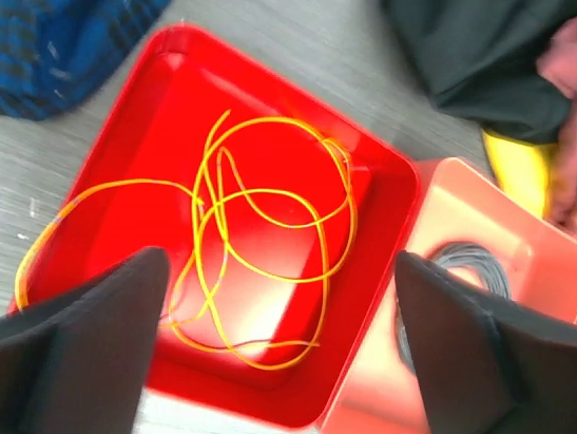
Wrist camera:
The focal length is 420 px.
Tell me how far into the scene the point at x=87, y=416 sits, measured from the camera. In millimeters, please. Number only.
89
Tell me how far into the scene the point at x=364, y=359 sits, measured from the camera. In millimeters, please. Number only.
327
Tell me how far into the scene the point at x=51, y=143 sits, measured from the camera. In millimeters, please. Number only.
241
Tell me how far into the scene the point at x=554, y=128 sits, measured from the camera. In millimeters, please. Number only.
297
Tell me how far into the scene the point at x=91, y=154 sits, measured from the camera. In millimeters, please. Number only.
201
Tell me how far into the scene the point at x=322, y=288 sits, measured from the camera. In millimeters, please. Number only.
307
